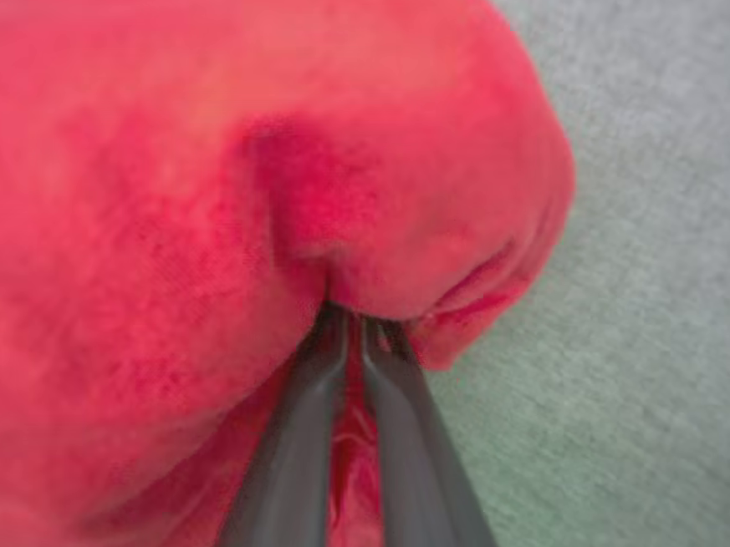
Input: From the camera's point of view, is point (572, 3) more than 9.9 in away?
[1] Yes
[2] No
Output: [2]
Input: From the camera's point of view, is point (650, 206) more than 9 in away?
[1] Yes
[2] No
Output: [2]
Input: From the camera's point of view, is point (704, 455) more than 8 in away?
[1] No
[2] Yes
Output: [1]
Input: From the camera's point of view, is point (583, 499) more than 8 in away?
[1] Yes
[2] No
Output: [2]
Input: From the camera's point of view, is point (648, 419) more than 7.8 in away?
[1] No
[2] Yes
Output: [1]
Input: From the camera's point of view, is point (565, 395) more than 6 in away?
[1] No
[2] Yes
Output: [1]
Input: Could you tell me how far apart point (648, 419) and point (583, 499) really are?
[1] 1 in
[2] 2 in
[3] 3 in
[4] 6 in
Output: [1]
